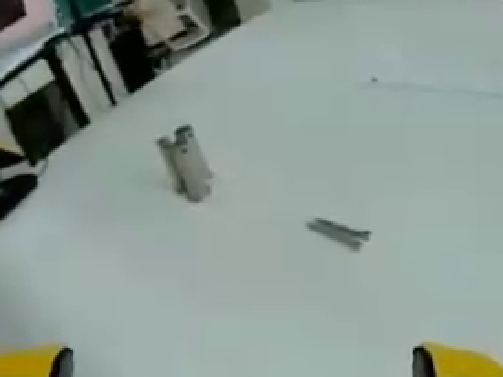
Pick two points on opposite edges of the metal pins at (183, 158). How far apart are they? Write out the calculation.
Real span ~ 7.3 cm
Endpoints: (173, 134), (202, 199)
Span in pixels = sqrt((202 - 173)**2 + (199 - 134)**2) = 71 px
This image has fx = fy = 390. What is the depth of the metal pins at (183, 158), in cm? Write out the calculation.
Distance = focal length * real span / span in pixels = 390 * 7.3 / 71 = 40.1 cm
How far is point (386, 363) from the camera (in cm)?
20.2
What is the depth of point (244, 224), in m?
0.35
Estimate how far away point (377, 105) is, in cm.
45.5
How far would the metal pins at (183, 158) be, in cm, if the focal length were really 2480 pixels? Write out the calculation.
Distance = focal length * real span / span in pixels = 2480 * 7.3 / 71 = 255.0 cm
